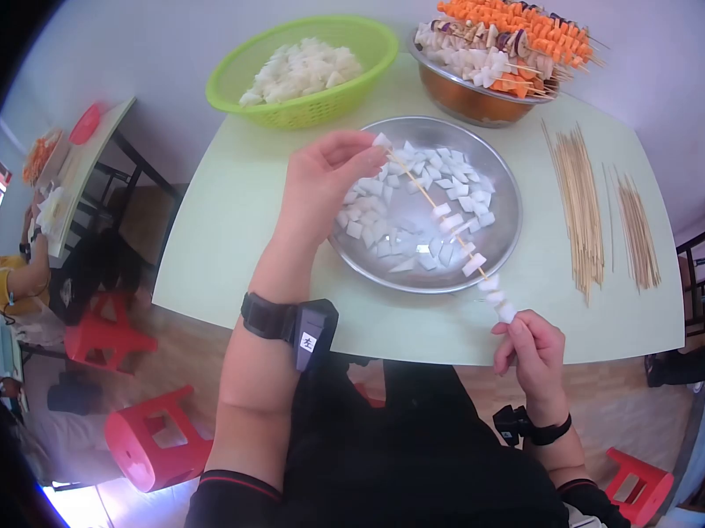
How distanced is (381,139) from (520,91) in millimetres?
206

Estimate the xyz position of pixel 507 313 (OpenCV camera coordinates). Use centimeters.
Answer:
(14.2, 4.8, 22.0)

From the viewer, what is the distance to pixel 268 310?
9.30 inches

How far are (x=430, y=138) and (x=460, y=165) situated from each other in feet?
0.190

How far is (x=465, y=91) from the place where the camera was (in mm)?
309

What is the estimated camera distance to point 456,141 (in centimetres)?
33.3

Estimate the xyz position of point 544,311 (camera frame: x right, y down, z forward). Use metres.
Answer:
(0.244, 0.064, 0.281)

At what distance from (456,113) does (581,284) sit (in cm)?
32.3

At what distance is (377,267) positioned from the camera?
311 mm

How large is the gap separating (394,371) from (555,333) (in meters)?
0.369

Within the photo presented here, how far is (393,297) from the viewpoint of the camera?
0.988 feet

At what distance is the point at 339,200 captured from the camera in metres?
0.238

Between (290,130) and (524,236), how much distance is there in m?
0.369

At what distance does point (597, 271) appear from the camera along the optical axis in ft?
0.918

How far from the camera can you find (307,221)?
22.7 cm

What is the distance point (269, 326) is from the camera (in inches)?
9.37

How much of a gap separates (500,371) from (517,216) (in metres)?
0.182

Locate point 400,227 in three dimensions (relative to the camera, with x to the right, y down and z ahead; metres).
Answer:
(0.058, -0.044, 0.325)
